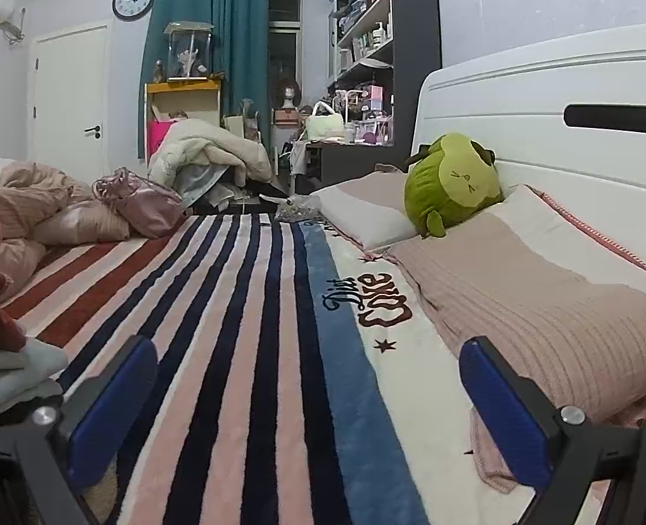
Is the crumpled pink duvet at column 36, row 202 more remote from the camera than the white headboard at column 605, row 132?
Yes
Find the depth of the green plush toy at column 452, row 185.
79.6cm
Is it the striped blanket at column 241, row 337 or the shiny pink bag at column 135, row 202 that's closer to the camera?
The striped blanket
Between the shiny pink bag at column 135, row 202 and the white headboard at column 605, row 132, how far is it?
125.9cm
